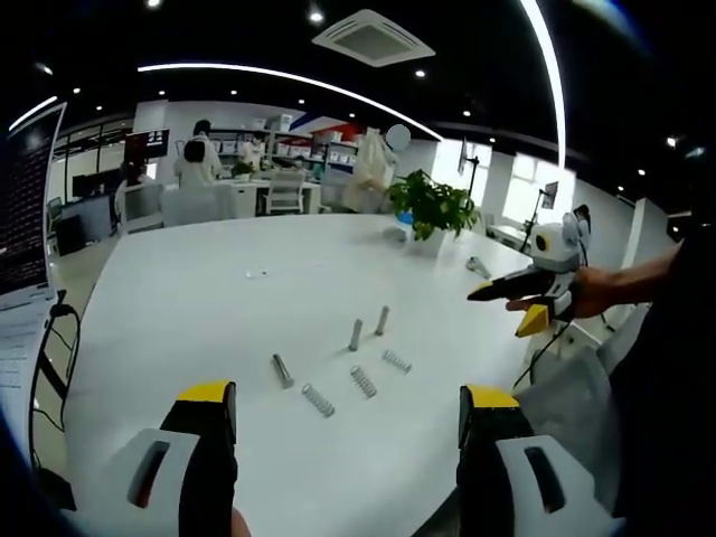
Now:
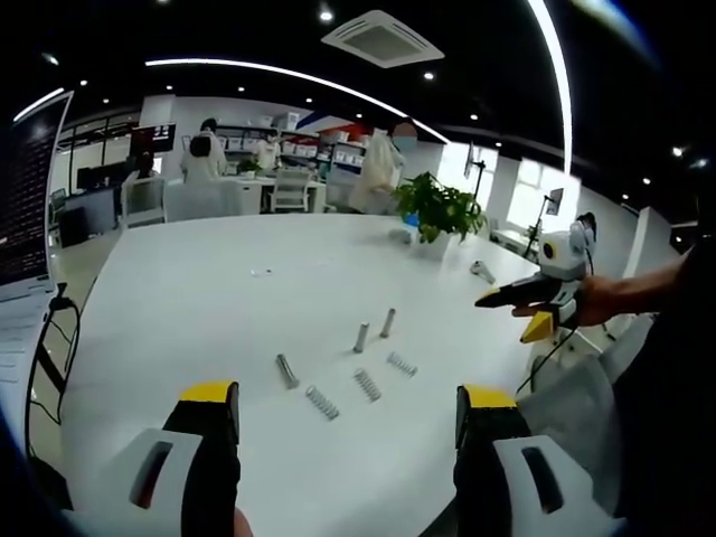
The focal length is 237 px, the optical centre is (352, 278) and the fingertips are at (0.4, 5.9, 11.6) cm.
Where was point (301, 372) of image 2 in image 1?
[296, 371]
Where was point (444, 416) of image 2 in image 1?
[441, 413]
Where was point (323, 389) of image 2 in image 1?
[319, 387]
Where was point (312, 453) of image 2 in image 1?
[309, 451]
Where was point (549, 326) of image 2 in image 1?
[545, 318]
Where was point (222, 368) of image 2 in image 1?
[218, 370]
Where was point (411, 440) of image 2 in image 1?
[407, 436]
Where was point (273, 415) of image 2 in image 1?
[270, 414]
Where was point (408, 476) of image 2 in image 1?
[406, 473]
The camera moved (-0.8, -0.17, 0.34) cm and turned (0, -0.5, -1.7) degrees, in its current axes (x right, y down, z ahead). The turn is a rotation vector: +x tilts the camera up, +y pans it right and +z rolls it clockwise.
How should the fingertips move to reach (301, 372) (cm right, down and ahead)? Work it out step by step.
In image 1: (296, 371)
Lens distortion: small
Corrected for the turn = (296, 371) rotated by (0, 0.5, 1.7) degrees = (295, 369)
Parallax in x = 295 − 301 = -6 px, too small to triangulate
Depth by eye ≈ 31.4 cm
Right of the camera ≈ -7.2 cm
Down from the camera ≈ 13.4 cm
Offset = (right, down, depth) − fingertips = (-7.2, 13.4, 31.4) − (0.4, 5.9, 11.6) = (-7.6, 7.5, 19.8) cm
Would the fingertips close on that exact spot? no
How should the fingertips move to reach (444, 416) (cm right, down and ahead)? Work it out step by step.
In image 1: (441, 413)
Lens distortion: too large to triangulate
Depth by eye ≈ 27.5 cm
Right of the camera ≈ 13.1 cm
Down from the camera ≈ 19.5 cm
Offset = (right, down, depth) − fingertips = (13.1, 19.5, 27.5) − (0.4, 5.9, 11.6) = (12.7, 13.6, 15.9) cm
Would the fingertips close on that exact spot? no
